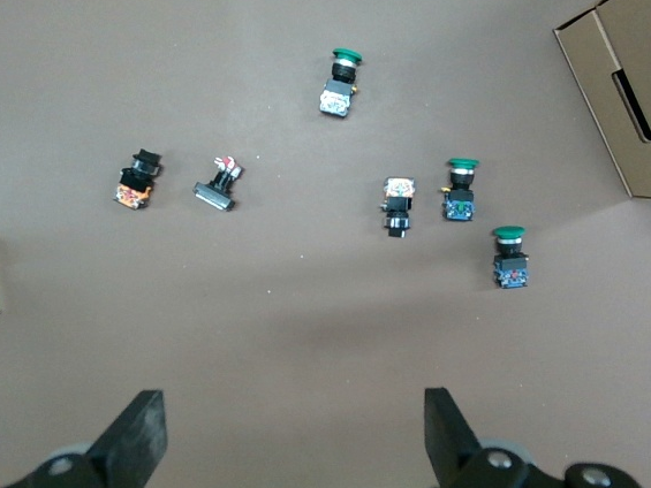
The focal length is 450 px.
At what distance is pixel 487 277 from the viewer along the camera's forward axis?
60.8 centimetres

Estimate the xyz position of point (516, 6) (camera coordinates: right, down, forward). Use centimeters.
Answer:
(24.1, -30.1, 55.8)

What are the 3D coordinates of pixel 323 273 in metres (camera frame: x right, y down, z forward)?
(-0.003, 0.040, 0.614)

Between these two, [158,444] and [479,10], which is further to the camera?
[479,10]

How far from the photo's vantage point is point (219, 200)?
1.877ft

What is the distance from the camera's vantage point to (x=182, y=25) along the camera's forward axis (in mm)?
571

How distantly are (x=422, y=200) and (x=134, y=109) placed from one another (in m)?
0.40

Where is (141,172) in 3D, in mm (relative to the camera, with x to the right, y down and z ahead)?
(-237, -93, 570)

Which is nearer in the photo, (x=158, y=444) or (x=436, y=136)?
(x=158, y=444)

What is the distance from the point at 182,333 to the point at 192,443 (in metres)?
0.17

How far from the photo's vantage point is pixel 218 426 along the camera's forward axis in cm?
65.2

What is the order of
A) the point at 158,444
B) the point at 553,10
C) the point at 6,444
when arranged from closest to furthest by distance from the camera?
the point at 158,444
the point at 553,10
the point at 6,444

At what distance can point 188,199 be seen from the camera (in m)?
0.60

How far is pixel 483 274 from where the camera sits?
608 millimetres

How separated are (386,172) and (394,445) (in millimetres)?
396

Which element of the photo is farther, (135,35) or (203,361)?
(203,361)

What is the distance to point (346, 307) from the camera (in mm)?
620

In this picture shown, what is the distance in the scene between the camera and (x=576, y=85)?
56.9 cm

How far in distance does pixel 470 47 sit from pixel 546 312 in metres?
0.37

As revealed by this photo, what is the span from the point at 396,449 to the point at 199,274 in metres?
0.38

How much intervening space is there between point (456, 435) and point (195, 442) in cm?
63.5

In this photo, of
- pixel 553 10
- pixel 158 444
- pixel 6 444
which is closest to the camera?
pixel 158 444

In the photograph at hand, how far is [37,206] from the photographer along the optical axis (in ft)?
2.00
